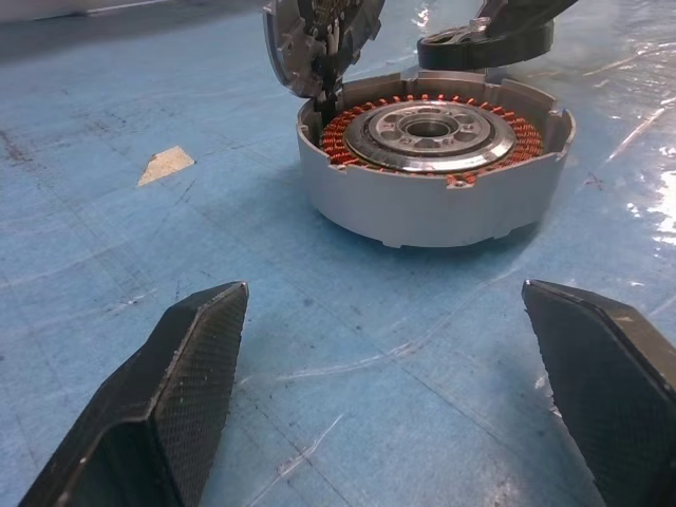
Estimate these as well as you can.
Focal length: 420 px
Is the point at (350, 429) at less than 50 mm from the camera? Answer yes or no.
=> No
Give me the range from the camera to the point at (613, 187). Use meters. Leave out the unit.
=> 0.17
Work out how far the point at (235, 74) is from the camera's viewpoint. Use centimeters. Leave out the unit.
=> 30
